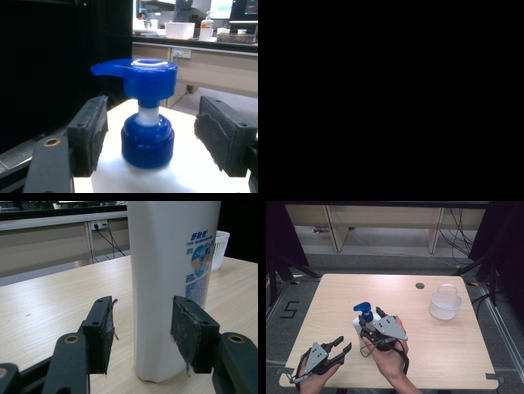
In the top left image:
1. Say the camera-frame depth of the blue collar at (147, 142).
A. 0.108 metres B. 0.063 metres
A
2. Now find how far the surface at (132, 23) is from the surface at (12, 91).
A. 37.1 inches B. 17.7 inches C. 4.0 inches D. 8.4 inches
A
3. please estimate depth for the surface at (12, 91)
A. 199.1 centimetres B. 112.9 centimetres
B
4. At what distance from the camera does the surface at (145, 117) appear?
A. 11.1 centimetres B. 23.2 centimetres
A
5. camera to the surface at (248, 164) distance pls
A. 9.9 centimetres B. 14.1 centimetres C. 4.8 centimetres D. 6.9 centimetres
D
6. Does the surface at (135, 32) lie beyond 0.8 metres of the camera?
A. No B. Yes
B
